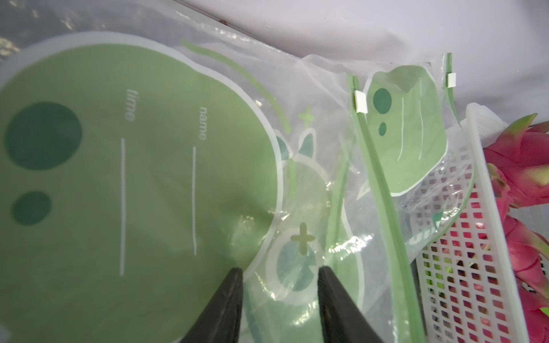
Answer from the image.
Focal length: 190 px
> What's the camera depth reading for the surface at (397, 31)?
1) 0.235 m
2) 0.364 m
1)
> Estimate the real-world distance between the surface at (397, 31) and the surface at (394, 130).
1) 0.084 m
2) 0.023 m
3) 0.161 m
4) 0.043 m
3)
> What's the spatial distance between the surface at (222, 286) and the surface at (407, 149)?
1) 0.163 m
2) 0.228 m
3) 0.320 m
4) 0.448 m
1)
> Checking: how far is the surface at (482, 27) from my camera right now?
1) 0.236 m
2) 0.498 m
1)
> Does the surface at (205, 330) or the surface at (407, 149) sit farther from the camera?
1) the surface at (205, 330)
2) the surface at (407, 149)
2)
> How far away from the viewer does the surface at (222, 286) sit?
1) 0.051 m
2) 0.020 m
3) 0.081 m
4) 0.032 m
3)
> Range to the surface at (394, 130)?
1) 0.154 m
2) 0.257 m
1)
